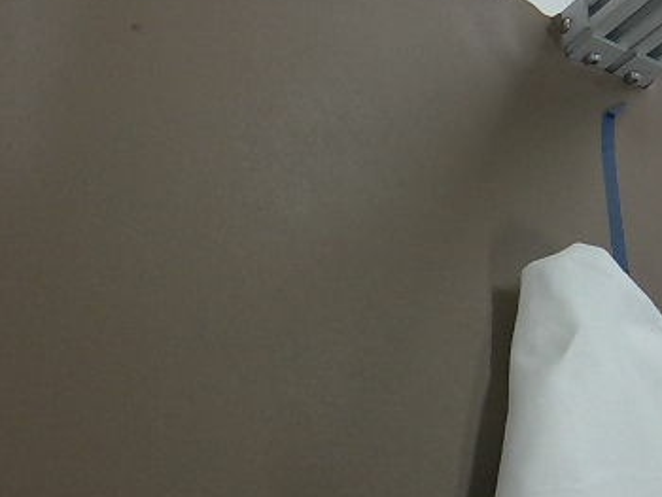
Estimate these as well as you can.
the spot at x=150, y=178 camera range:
0.358 meters
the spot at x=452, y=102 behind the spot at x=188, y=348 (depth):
0.125 meters
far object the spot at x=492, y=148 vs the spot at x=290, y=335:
The spot at x=492, y=148
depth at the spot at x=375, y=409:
0.365 meters
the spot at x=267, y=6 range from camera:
0.427 meters
